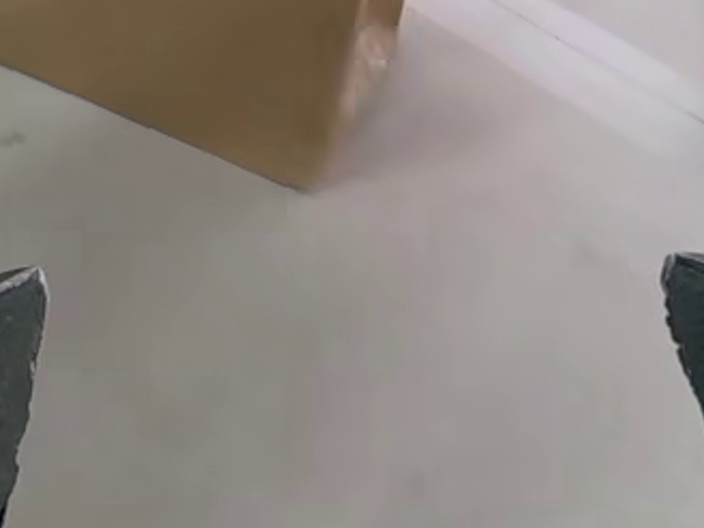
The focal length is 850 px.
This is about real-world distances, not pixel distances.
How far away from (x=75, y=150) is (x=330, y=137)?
0.070 m

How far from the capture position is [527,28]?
0.318 metres

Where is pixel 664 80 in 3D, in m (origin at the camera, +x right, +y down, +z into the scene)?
(0.113, -0.067, 0.313)

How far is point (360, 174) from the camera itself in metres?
0.243

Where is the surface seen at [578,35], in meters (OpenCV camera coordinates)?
(0.086, -0.087, 0.322)

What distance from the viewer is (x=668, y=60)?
324 mm

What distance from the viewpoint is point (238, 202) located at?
22.6 cm

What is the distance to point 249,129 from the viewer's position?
0.227 meters

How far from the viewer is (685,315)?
10.4 centimetres

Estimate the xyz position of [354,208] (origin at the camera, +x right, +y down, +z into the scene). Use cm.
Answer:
(0.0, -1.5, 23.3)

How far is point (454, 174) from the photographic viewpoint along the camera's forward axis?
9.89 inches

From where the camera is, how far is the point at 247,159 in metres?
0.231

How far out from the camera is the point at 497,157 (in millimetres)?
260
